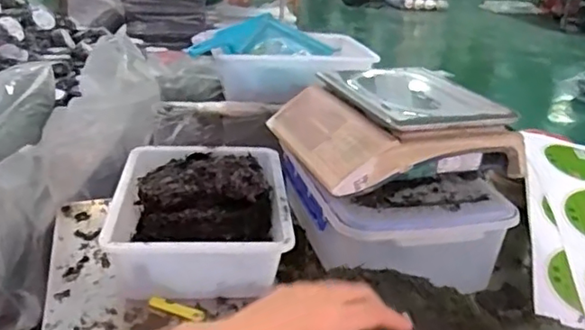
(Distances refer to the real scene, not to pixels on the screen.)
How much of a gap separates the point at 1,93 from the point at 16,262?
65.8 cm

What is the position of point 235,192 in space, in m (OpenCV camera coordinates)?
(-0.084, 0.041, 0.888)

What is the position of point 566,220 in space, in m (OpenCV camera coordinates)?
(0.471, 0.095, 1.020)

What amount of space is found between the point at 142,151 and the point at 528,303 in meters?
0.69

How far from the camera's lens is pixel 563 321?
0.90 meters

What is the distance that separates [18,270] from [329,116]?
0.67m

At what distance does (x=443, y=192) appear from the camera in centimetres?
91.6

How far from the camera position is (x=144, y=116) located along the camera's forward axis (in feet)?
3.84

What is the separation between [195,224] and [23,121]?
818mm

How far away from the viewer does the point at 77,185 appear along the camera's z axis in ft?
3.95

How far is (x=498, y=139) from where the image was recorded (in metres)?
0.89

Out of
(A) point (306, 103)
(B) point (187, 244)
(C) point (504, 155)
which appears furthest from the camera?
(A) point (306, 103)

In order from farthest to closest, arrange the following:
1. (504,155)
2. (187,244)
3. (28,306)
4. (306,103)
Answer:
1. (28,306)
2. (306,103)
3. (504,155)
4. (187,244)

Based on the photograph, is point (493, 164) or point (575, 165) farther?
point (575, 165)

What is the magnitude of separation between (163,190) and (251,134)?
0.935 ft

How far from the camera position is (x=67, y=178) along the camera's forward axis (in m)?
1.20

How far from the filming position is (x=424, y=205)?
863mm

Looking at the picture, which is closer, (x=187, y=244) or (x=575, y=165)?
(x=187, y=244)

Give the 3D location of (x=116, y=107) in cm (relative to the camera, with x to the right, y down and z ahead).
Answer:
(-32.9, -10.7, 111.5)

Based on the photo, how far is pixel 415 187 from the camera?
930 millimetres

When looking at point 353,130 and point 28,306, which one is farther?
point 28,306

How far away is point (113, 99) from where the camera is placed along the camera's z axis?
44.05 inches

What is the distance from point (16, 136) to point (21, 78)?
0.987ft
